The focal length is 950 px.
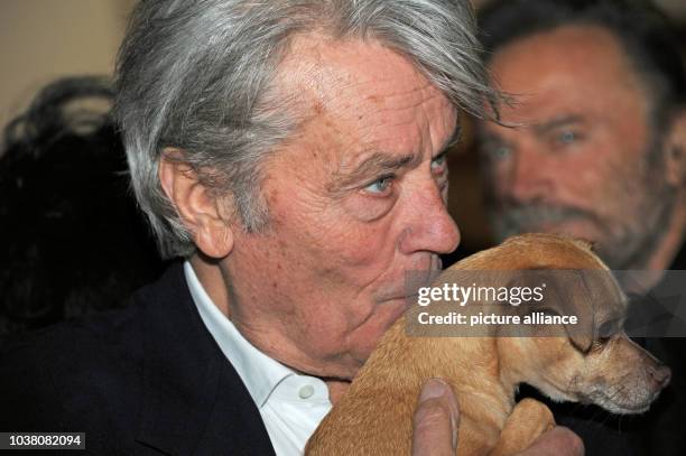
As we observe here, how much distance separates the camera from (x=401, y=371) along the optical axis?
2.26m

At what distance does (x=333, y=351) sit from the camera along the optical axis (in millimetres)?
2311

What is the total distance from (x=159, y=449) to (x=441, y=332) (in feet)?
2.36

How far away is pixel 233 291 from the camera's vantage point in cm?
237

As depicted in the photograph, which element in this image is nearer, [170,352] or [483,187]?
[170,352]

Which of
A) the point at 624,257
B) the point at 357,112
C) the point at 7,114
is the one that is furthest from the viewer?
the point at 7,114

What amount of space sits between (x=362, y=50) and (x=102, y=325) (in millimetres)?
1004

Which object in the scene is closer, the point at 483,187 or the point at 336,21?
the point at 336,21

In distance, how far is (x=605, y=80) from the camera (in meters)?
4.35

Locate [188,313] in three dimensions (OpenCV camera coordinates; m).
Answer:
(-0.40, 0.22, 2.44)

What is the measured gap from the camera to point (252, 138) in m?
2.20

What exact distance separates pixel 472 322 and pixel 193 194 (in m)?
0.75

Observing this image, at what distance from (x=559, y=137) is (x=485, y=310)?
210cm

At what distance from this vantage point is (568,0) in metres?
4.61

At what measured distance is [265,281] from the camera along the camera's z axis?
2268 mm

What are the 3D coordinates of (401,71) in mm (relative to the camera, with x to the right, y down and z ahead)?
(135, -359, 2164)

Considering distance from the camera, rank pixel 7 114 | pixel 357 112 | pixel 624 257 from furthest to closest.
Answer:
pixel 7 114, pixel 624 257, pixel 357 112

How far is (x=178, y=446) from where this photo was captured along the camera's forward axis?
2178 mm

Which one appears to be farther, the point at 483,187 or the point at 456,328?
the point at 483,187

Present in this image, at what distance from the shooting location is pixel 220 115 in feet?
7.25

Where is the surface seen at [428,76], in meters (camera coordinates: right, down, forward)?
(0.20, -0.35, 2.21)

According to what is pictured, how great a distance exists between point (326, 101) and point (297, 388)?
0.73m

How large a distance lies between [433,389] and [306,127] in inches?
26.6
